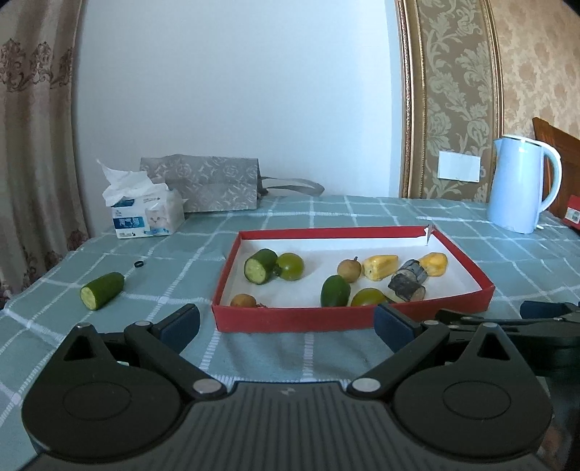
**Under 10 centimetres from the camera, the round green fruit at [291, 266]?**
No

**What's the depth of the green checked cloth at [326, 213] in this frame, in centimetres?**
59.0 centimetres

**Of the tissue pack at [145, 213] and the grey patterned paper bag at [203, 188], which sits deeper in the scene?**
The grey patterned paper bag

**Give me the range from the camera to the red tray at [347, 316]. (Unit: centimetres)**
24.3 centimetres

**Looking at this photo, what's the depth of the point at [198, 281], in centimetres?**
34.4 centimetres

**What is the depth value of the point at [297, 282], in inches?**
13.2 inches

